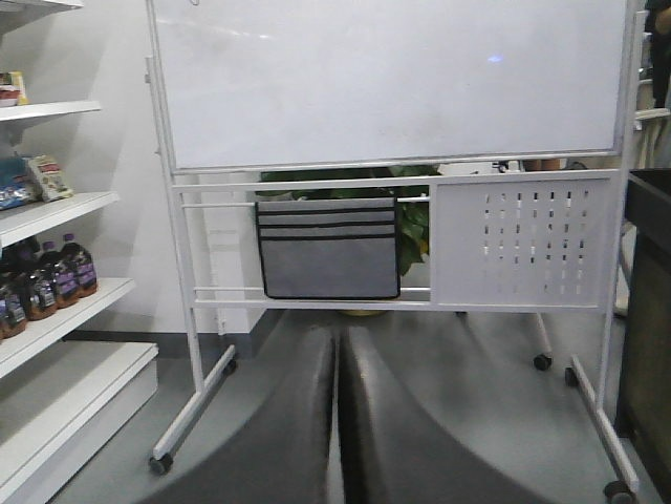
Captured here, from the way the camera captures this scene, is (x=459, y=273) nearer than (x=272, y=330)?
Yes

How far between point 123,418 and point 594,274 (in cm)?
147.4

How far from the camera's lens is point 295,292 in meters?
1.503

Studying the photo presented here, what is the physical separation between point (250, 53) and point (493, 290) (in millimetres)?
897

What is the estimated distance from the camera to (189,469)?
146.4 cm

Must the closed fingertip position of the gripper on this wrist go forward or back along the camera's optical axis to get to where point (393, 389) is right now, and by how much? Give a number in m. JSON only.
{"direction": "back", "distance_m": 0.032}

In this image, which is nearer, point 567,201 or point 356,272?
point 567,201

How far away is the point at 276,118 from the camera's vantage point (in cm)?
137.0

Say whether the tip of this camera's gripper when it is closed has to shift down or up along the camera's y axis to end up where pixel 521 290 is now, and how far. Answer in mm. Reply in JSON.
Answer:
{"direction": "down", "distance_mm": 112}

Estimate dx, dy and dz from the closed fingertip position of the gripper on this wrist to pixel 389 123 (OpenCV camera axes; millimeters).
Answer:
(144, -321, 1202)

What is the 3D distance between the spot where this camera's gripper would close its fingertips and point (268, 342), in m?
2.070

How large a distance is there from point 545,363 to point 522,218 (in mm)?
721

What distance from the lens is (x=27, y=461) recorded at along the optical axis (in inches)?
50.67

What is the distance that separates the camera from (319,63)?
1.304m

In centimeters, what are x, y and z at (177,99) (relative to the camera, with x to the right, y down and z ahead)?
(-41.8, -37.2, 140.1)

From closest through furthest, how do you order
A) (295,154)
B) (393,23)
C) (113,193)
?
(393,23) → (295,154) → (113,193)

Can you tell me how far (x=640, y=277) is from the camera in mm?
1299

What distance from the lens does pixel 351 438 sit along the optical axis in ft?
0.296

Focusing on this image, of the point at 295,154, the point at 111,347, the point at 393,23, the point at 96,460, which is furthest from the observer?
the point at 111,347

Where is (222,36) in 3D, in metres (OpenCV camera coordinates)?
(-0.281, -0.513, 1.326)

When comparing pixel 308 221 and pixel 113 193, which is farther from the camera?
pixel 113 193

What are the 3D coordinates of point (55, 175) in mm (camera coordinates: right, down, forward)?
(-900, -200, 1693)

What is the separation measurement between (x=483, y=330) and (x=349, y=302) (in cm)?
89.0

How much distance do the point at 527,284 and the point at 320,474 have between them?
1429mm

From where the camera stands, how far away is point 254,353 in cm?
201.4

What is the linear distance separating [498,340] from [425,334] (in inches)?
11.21

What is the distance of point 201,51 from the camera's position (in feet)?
4.425
